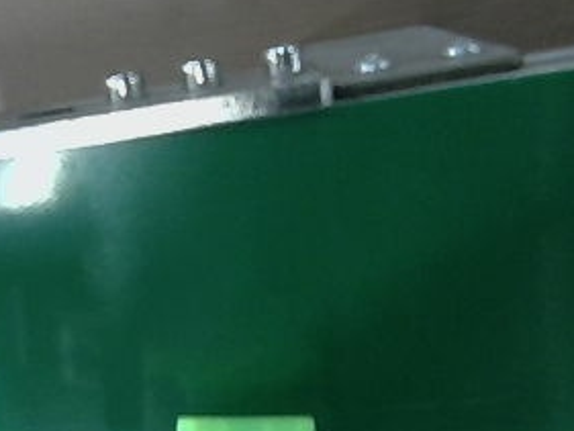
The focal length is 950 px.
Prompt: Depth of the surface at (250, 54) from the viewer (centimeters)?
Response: 23.0 cm

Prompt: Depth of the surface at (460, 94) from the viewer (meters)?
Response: 0.166 m

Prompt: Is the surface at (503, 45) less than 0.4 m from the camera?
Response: yes

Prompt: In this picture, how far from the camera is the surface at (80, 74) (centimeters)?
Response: 22.6 cm

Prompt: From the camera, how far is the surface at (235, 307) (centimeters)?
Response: 17.1 cm

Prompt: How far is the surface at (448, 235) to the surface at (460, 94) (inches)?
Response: 1.0 in

